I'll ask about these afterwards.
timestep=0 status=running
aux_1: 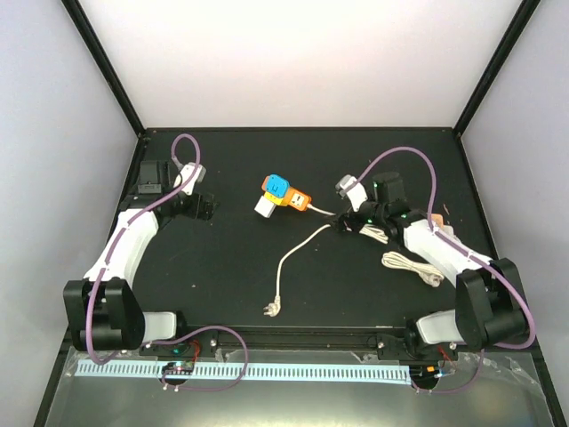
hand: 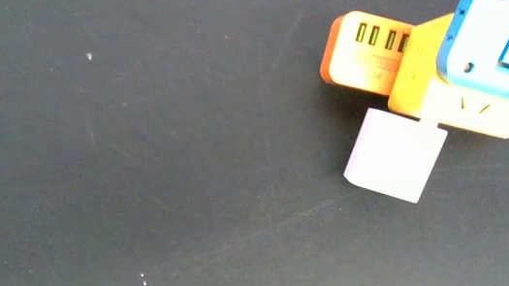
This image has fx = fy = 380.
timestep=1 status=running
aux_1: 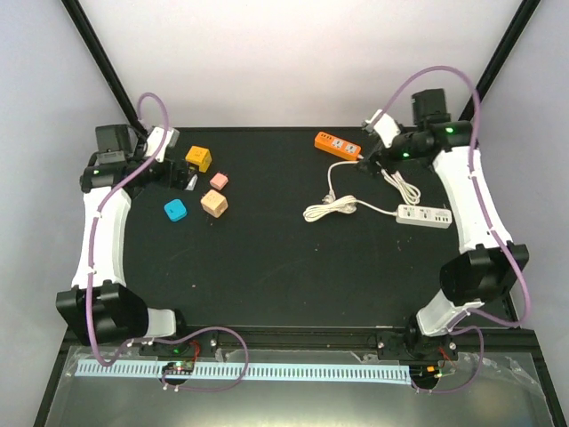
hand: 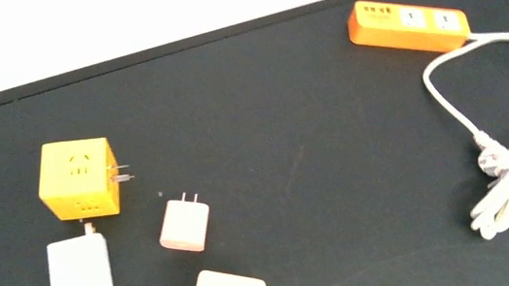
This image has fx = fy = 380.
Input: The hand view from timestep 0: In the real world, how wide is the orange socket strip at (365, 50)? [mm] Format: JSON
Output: {"estimate_mm": 52}
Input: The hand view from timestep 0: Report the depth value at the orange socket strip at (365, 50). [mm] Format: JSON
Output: {"estimate_mm": 259}
